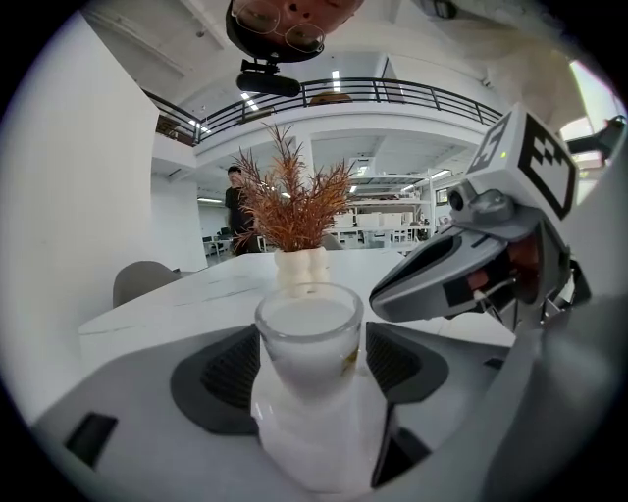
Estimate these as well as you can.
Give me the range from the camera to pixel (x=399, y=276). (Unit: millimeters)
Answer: 129 millimeters
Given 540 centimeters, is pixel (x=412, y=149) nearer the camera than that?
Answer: Yep
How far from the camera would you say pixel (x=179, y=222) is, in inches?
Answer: 125.5 inches
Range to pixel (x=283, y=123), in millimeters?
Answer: 2043 millimeters
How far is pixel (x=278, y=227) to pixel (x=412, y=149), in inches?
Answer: 161.2 inches
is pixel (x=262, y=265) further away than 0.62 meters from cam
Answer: Nope
